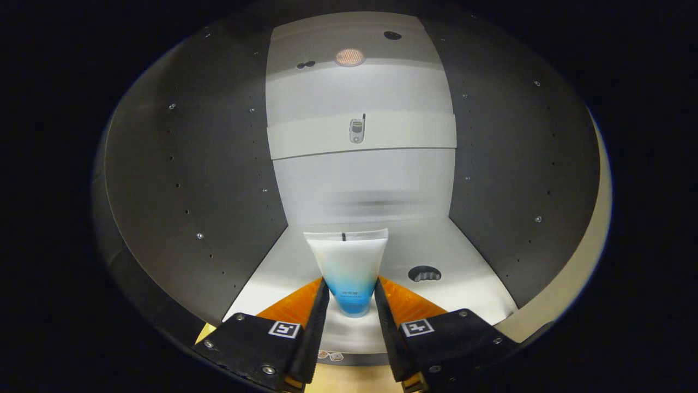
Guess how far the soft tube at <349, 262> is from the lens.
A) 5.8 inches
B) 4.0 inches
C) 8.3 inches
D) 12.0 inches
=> B
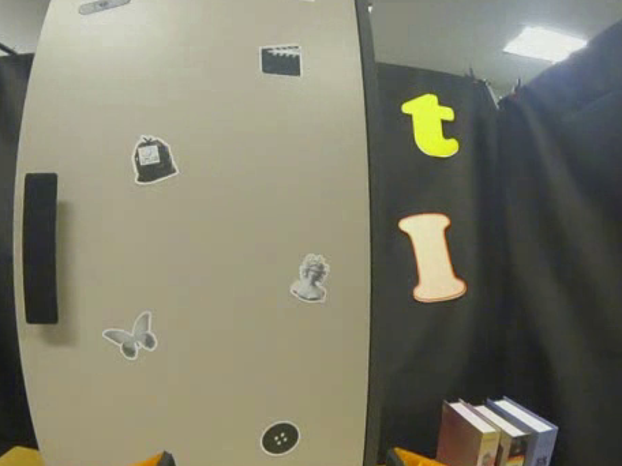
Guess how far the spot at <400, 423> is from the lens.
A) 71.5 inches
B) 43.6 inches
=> B
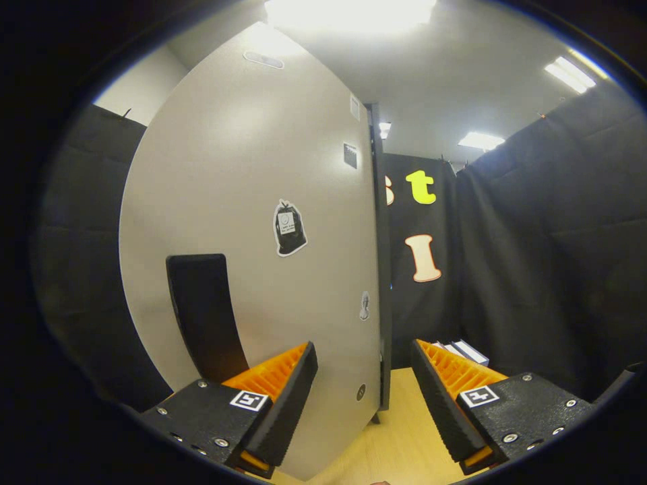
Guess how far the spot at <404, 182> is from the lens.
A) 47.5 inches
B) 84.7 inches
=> A
